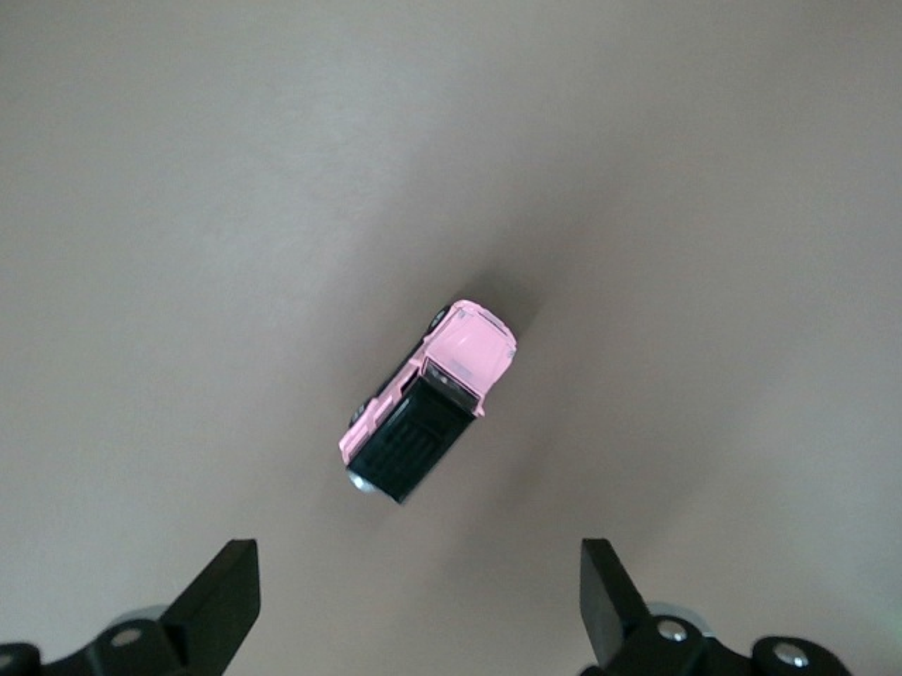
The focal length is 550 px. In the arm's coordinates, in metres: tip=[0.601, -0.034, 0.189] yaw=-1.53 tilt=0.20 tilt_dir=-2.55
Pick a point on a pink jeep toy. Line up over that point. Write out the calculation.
Pink jeep toy: pixel (426, 402)
Going straight down, the gripper lands at: (408, 381)
Offset right in the picture ≈ 0.010 m
Offset up in the picture ≈ -0.010 m
Picture right, in the arm's axes = (cos(yaw), sin(yaw)) = (cos(-1.53), sin(-1.53)) = (0.041, -0.999)
Picture up, in the arm's axes = (-sin(yaw), cos(yaw)) = (0.999, 0.041)
Move = offset right × picture right + offset up × picture up = 0.010 × (0.041, -0.999) + (-0.010) × (0.999, 0.041) = (-0.010, -0.010) m
Target = tip + move = (0.601, -0.034) + (-0.010, -0.010) = (0.591, -0.044) m
Length of the move = √((-0.010)² + (-0.010)²) = 0.014 m
Lined up before moving (within 0.02 m)? 0.014 < 0.02, so yes
